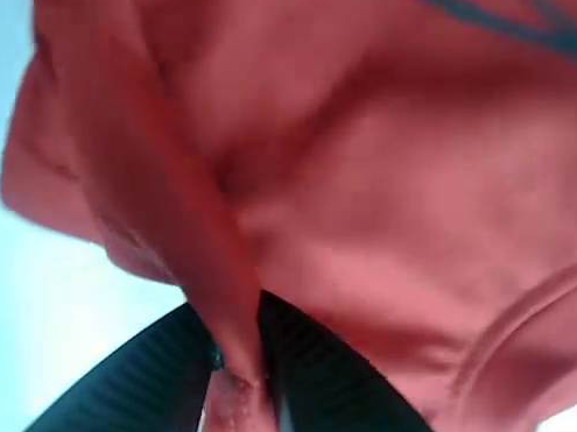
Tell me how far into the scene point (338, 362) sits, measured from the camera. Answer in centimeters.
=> Roughly 10.4 centimeters from the viewpoint.
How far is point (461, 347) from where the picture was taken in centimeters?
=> 15.6 centimeters from the camera.
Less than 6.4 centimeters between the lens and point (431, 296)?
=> No.
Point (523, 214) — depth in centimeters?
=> It's about 13.7 centimeters away.
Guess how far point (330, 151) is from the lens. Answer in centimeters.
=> 13.0 centimeters, roughly.
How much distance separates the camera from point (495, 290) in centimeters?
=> Approximately 14.7 centimeters.
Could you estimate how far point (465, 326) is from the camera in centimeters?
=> Roughly 15.3 centimeters from the viewpoint.
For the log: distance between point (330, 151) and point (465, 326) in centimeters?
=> roughly 6.5 centimeters
